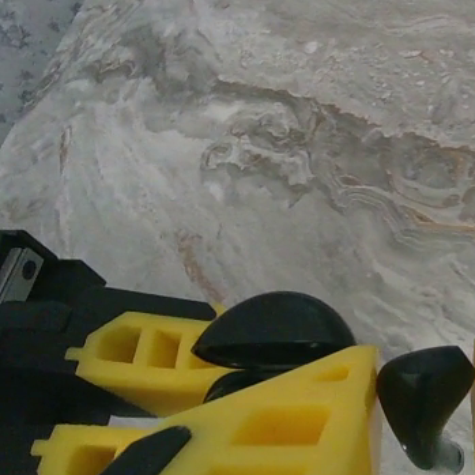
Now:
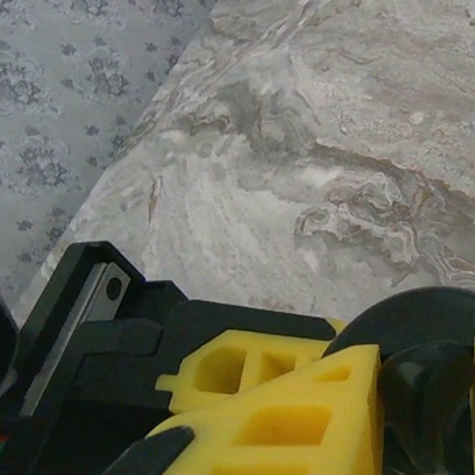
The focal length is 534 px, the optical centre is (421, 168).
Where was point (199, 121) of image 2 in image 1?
[105, 68]
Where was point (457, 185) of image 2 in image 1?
[347, 108]
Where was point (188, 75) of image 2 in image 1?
[91, 22]
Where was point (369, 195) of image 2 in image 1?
[268, 125]
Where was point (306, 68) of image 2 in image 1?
[207, 7]
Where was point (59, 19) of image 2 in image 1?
out of view
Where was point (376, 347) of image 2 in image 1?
on the gripper
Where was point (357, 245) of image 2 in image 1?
[257, 173]
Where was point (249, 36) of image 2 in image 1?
out of view
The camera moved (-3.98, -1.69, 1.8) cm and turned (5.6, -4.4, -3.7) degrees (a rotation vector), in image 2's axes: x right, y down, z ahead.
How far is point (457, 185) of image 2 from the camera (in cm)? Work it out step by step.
Match in image 1: (347, 108)
Lens distortion: small
Corrected for the turn = (347, 108) rotated by (-5.6, 4.4, 3.7) degrees = (391, 157)
Parallax in x = 391 − 457 = -66 px
Pixels from centre = 391 − 421 = -30 px
Depth = (focal length × move right − pixels from centre × move ahead) ÷ parallax = (534 × (-3.98) − (-30) × 1.8) ÷ (-66) = (-2125.32 − (-54)) ÷ (-66) = -2071.32 ÷ (-66) = 31.4 cm
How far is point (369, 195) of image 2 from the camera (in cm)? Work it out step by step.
Match in image 1: (268, 125)
Lens distortion: small
Corrected for the turn = (268, 125) rotated by (-5.6, 4.4, 3.7) degrees = (313, 169)
Parallax in x = 313 − 369 = -56 px
Pixels from centre = 313 − 421 = -108 px
Depth = (focal length × move right − pixels from centre × move ahead) ÷ parallax = (534 × (-3.98) − (-108) × 1.8) ÷ (-56) = (-2125.32 − (-194.4)) ÷ (-56) = -1930.92 ÷ (-56) = 34.5 cm
